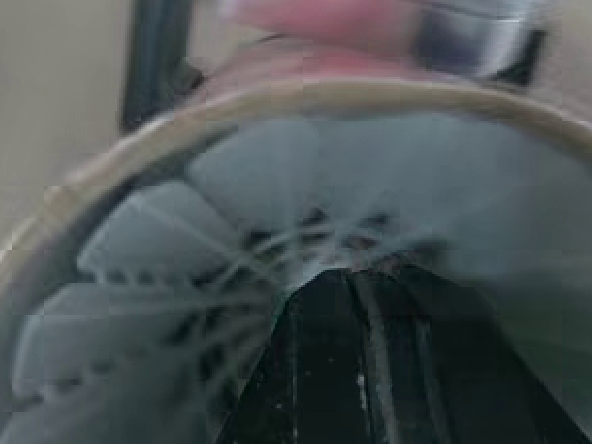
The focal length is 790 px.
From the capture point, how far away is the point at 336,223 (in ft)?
0.300

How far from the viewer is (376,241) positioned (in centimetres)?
9.5

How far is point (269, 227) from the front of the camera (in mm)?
88

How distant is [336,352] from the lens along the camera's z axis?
0.069 metres

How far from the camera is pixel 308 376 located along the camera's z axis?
67 mm

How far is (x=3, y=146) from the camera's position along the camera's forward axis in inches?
7.73

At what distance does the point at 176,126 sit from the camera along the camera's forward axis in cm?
6.5

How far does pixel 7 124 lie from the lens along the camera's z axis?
0.199 meters
